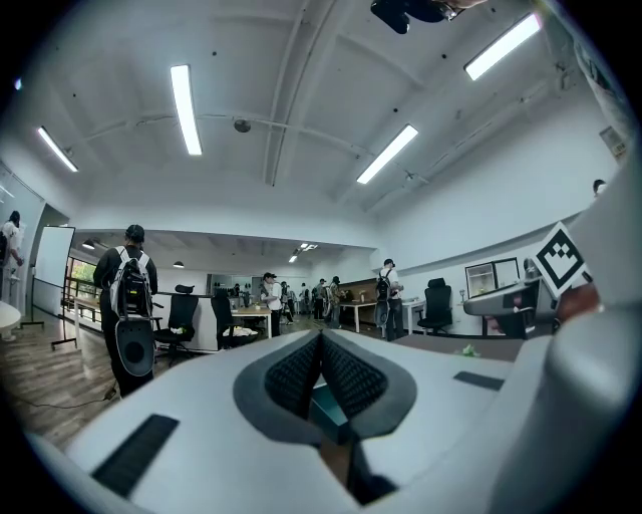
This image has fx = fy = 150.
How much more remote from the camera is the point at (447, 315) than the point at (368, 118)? roughly 0.31 m
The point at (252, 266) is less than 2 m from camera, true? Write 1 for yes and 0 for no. 0
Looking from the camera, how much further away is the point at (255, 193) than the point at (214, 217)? roughly 0.39 m
